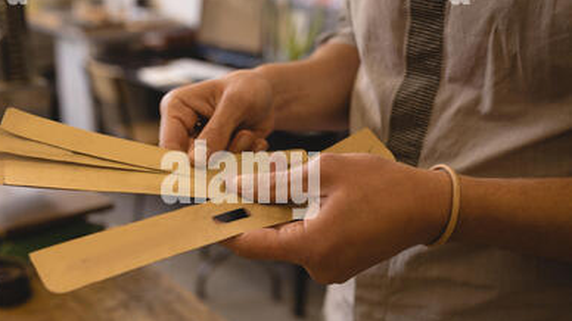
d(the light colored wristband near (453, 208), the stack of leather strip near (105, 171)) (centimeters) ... 28.8
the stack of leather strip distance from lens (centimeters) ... 64.8
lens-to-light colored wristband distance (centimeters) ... 64.0
